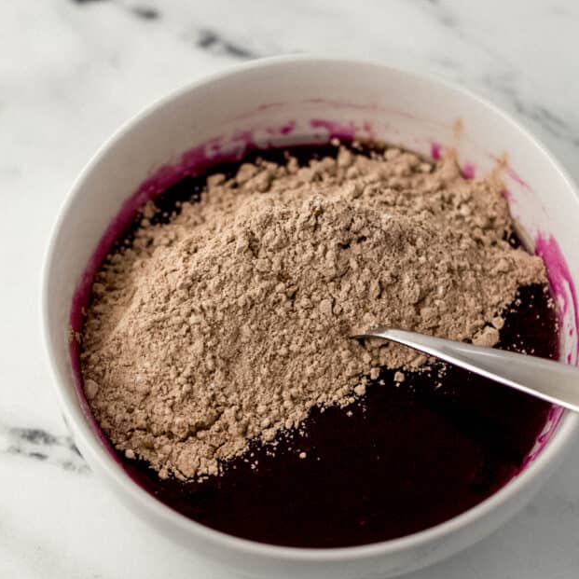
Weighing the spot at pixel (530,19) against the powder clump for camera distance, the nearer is the powder clump.
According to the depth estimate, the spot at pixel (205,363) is 43 cm from the camera.
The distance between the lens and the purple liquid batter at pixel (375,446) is 43 cm.
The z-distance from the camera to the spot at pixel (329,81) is 47 cm.
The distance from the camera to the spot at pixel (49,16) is 54 cm.
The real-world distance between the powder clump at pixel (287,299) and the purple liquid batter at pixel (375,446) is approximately 5 cm.
